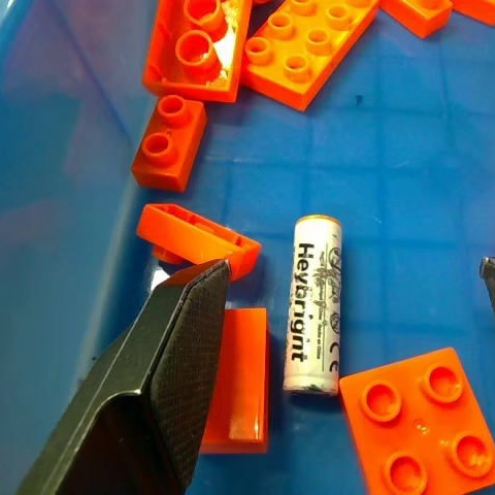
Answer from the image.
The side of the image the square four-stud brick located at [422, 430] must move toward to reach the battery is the left.
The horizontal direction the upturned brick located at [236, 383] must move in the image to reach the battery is right.
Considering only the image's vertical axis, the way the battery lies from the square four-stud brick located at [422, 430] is up.
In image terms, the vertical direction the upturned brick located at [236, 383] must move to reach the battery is up.
